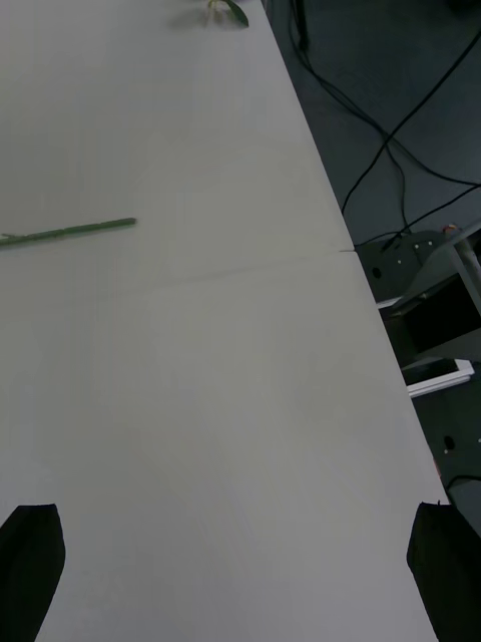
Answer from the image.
<question>Give me the range from the camera to pixel (246, 597). Answer in m. Roughly is fine. Format: JSON</question>
<answer>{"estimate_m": 0.27}</answer>
<question>Which would the camera see as farther away: pixel (55, 392) or pixel (395, 196)? Format: JSON</question>
<answer>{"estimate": "pixel (395, 196)"}</answer>
<question>Say the depth of pixel (243, 348). Answer in m. Roughly is fine. Format: JSON</question>
<answer>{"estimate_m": 0.33}</answer>
<question>Let me know how far beyond pixel (331, 511) pixel (265, 166) sits along the viewing direction. Answer in m. Roughly is fine. Format: JSON</question>
<answer>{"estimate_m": 0.10}</answer>
<question>Looking at this photo, what's the depth of pixel (353, 43)? Answer in m. Roughly is fine. Format: JSON</question>
<answer>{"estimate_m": 1.52}</answer>
